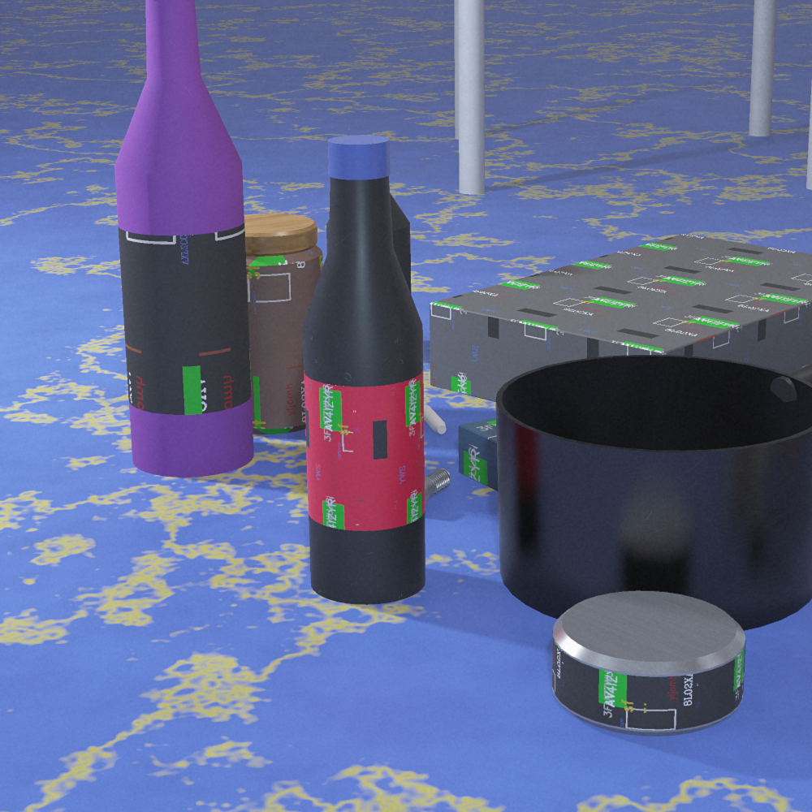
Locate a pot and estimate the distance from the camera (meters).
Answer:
(657, 499), 0.860 meters

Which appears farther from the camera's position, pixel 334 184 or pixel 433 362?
pixel 433 362

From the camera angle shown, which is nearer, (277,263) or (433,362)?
(277,263)

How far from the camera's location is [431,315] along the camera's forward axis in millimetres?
1278

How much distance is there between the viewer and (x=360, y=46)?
344.8 centimetres

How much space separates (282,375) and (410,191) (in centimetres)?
87.1

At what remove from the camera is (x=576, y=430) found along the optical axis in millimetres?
1013

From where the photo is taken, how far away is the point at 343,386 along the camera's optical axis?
0.89 m

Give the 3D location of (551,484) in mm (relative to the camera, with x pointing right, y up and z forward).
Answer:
(71, -38, 885)

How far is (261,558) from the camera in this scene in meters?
0.99

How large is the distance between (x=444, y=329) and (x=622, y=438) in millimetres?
276

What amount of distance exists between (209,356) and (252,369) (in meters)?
0.08

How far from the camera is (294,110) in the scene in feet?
8.64

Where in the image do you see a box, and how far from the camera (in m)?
[629, 313], 1.242 m

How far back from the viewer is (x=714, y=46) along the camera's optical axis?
3.37 metres

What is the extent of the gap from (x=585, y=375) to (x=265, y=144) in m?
1.41

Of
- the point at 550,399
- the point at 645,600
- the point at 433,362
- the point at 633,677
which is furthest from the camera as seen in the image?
the point at 433,362

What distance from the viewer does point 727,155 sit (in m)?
2.21

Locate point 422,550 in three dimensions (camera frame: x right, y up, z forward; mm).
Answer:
(9, -74, 939)
